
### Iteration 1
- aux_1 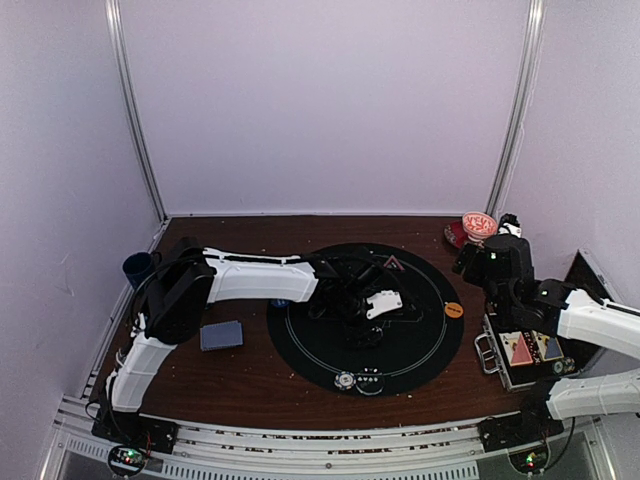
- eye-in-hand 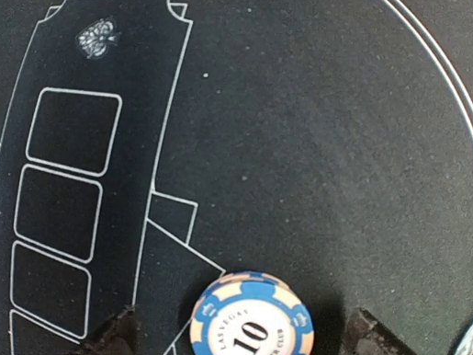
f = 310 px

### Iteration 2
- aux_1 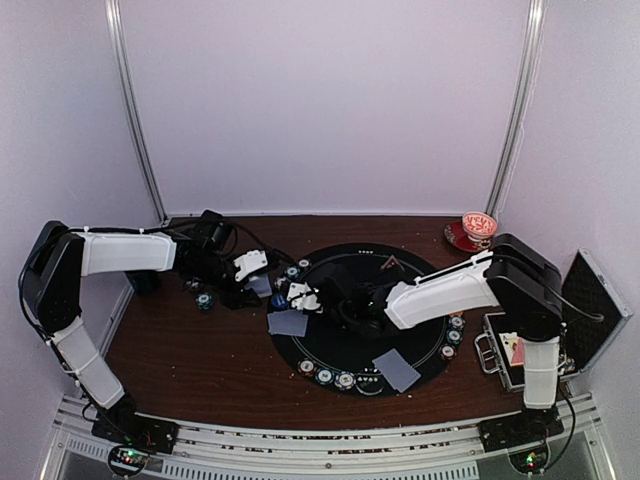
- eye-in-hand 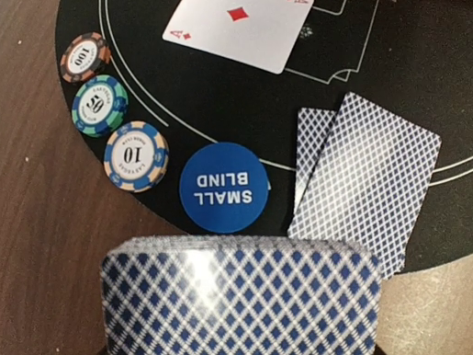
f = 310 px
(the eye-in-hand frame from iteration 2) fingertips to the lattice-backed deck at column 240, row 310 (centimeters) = 4.6
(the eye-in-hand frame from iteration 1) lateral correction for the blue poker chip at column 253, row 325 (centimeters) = right 0.3
